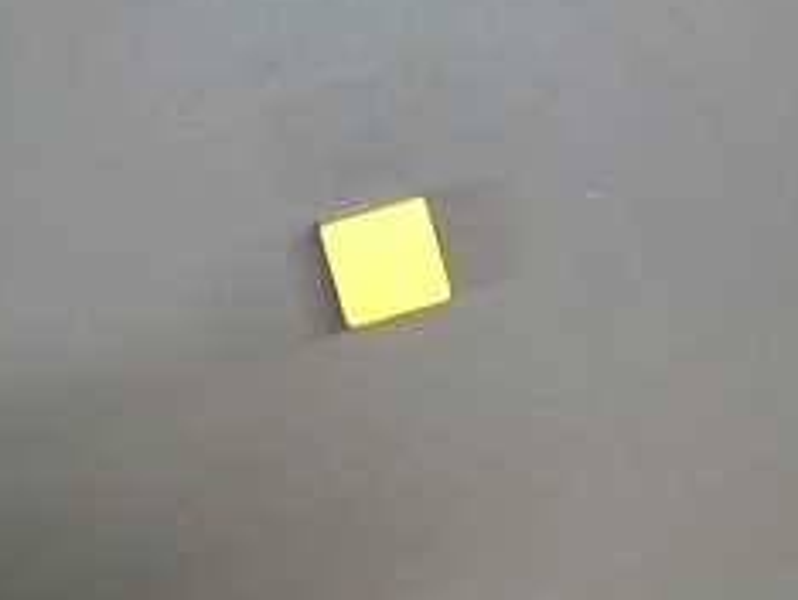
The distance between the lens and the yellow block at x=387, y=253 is 61 cm.
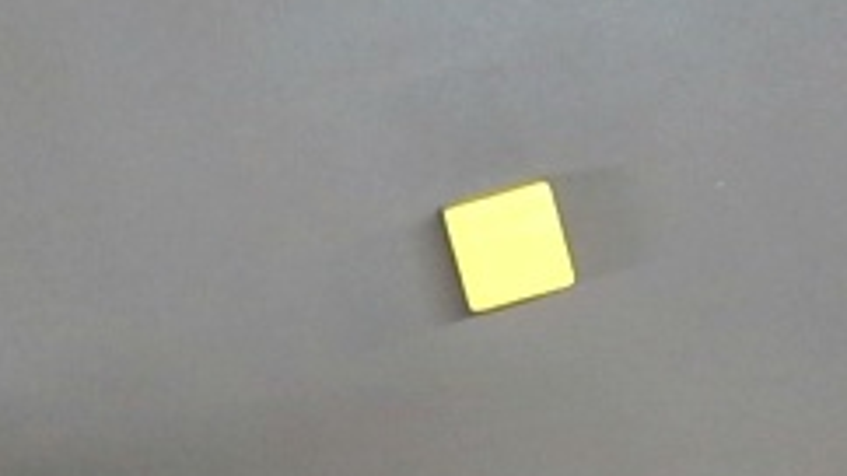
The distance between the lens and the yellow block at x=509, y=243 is 63 cm.
